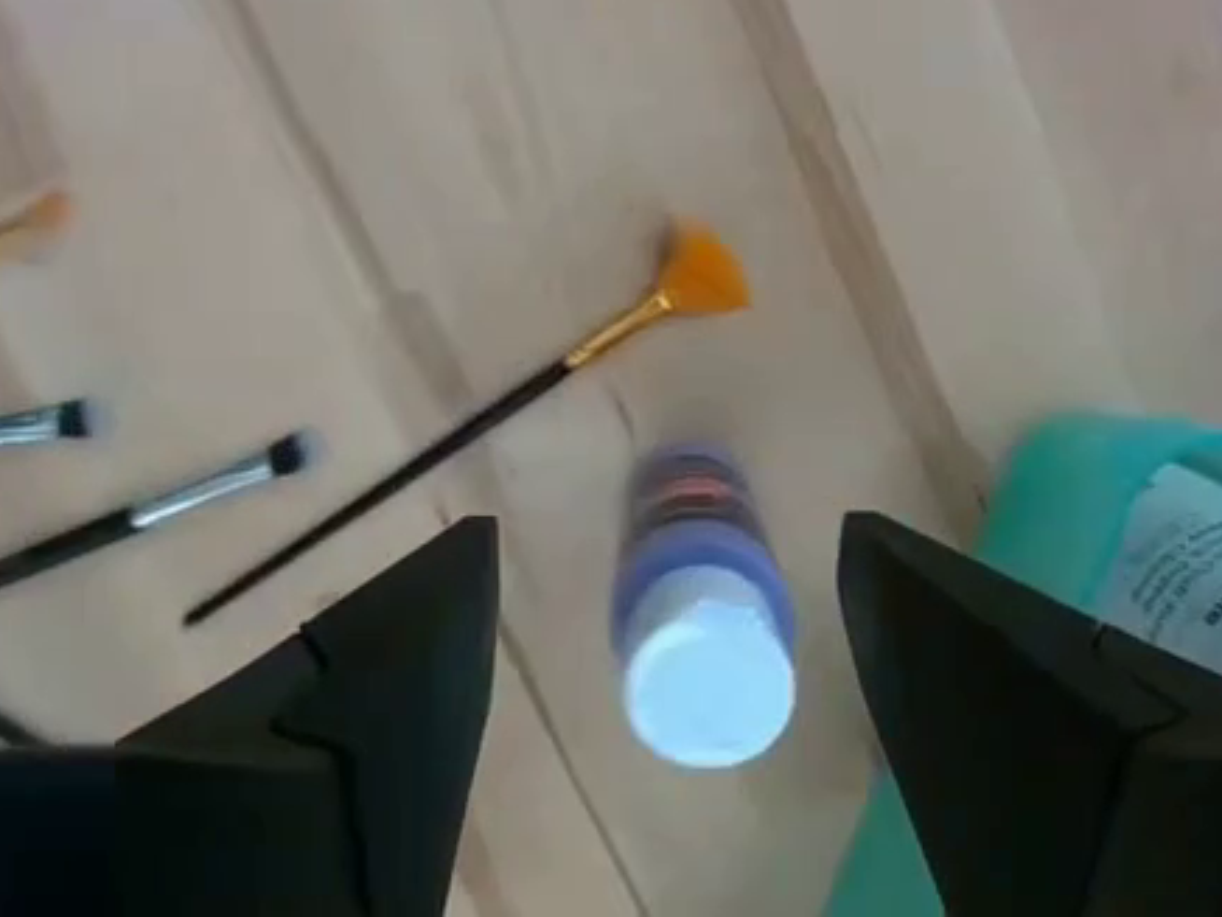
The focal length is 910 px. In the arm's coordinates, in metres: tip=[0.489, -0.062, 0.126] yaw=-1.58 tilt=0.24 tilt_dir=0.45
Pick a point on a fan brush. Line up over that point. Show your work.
Fan brush: pixel (525, 391)
Going straight down, the gripper lands at: (702, 408)
Offset right in the image ≈ -0.045 m
Offset up in the image ≈ 0.005 m
Image right, in the arm's axes = (cos(yaw), sin(yaw)) = (cos(-1.58), sin(-1.58)) = (-0.009, -1.000)
Image up, in the arm's axes = (-sin(yaw), cos(yaw)) = (1.000, -0.009)
Move = offset right × image right + offset up × image up = -0.045 × (-0.009, -1.000) + 0.005 × (1.000, -0.009) = (0.005, 0.045) m
Goal = tip + move = (0.489, -0.062) + (0.005, 0.045) = (0.494, -0.017) m
Length of the move = √(0.005² + 0.045²) = 0.045 m
Lined up already (within 0.02 m)? 0.045 ≥ 0.02, so no
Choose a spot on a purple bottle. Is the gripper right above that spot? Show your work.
Purple bottle: pixel (699, 607)
Going straight down, the gripper lands at: (702, 408)
Offset right in the image ≈ 0.000 m
Offset up in the image ≈ -0.017 m
Image right, in the arm's axes = (cos(yaw), sin(yaw)) = (cos(-1.58), sin(-1.58)) = (-0.009, -1.000)
Image up, in the arm's axes = (-sin(yaw), cos(yaw)) = (1.000, -0.009)
Move = offset right × image right + offset up × image up = 0.000 × (-0.009, -1.000) + (-0.017) × (1.000, -0.009) = (-0.017, 0.000) m
Goal = tip + move = (0.489, -0.062) + (-0.017, 0.000) = (0.472, -0.062) m
Length of the move = √((-0.017)² + 0.000²) = 0.017 m
Lined up (within 0.02 m)? 0.017 < 0.02, so yes
